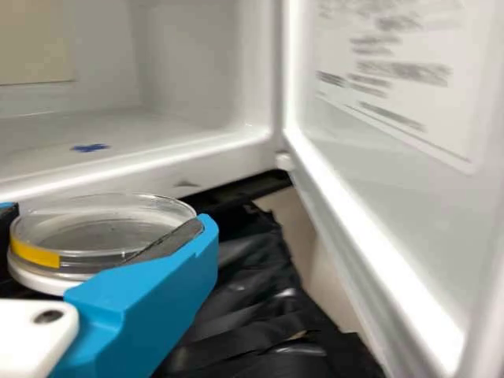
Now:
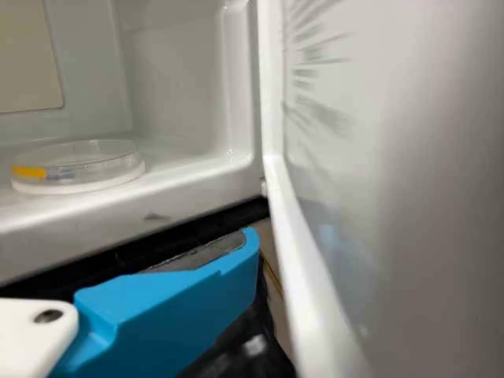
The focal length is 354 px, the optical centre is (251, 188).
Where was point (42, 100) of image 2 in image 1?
[53, 73]
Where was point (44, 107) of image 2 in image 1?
[54, 80]
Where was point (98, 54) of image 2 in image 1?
[106, 28]
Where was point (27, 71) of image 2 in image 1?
[38, 43]
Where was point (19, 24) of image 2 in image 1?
out of view
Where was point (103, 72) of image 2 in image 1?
[112, 47]
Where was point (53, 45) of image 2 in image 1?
[64, 17]
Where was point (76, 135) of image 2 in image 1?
[85, 109]
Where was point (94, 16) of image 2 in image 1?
out of view
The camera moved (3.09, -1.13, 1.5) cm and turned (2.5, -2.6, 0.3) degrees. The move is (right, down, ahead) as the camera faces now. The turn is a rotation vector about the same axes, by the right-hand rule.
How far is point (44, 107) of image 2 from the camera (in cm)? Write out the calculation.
Match in image 1: (54, 80)
Lens distortion: small
Without the rotation = (54, 80) rotated by (-2.5, 2.6, -0.3) degrees = (76, 100)
Shift in x = 76 - 44 = 32 px
Pixels from centre = 76 - 251 = -175 px
Depth = (focal length × move right - pixels from centre × move ahead) / shift = (354 × 3.09 - (-175) × 1.5) / 32 = (1093.86 - (-262.5)) / 32 = 1356.36 / 32 = 42.4 cm
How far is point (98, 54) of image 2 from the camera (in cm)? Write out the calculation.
Match in image 1: (106, 28)
Lens distortion: small
Without the rotation = (106, 28) rotated by (-2.5, 2.6, -0.3) degrees = (126, 49)
Shift in x = 126 - 98 = 28 px
Pixels from centre = 126 - 251 = -125 px
Depth = (focal length × move right - pixels from centre × move ahead) / shift = (354 × 3.09 - (-125) × 1.5) / 28 = (1093.86 - (-187.5)) / 28 = 1281.36 / 28 = 45.8 cm
